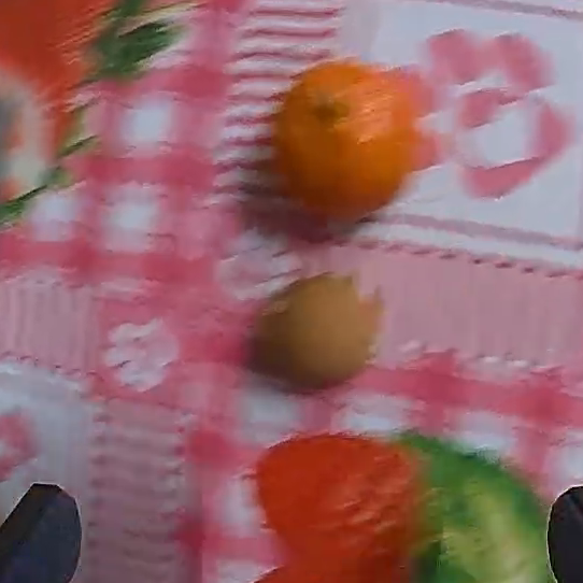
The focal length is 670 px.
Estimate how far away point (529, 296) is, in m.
0.153
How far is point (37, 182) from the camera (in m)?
0.181
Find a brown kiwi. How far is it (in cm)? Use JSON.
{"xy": [316, 329], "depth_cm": 14.1}
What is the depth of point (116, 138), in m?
0.175
